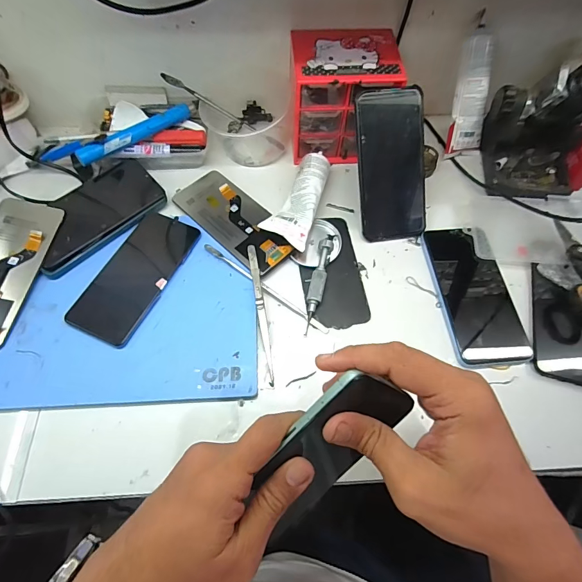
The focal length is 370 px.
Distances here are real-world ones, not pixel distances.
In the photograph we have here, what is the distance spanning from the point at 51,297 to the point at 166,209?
16.3cm

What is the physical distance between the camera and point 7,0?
413 millimetres

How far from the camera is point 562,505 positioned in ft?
1.89

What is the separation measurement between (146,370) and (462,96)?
1.643 ft

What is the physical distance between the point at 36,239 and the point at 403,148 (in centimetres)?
42.0

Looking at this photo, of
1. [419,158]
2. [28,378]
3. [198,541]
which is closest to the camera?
[198,541]

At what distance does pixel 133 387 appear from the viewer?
0.35 m

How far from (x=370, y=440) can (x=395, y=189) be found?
312 millimetres

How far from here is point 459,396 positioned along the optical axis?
0.20 metres

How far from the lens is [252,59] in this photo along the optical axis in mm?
493

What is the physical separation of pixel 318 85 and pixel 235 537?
0.43m

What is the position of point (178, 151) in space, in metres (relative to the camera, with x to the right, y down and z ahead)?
(-0.142, -0.177, 0.473)

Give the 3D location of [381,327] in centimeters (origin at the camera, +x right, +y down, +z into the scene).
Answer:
(9.7, 3.9, 40.0)

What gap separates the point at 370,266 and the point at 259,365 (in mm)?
174

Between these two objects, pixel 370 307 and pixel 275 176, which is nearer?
pixel 370 307

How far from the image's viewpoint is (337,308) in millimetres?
409

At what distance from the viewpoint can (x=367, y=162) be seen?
42.8 centimetres

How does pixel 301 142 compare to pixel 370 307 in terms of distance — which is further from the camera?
pixel 301 142

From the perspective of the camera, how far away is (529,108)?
1.458ft

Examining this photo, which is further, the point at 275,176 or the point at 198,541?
the point at 275,176

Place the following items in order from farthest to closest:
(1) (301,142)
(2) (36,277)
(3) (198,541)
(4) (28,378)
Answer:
(1) (301,142)
(2) (36,277)
(4) (28,378)
(3) (198,541)

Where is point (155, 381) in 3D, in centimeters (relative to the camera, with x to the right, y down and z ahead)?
(-12.9, 8.6, 35.3)

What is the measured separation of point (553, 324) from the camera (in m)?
0.42
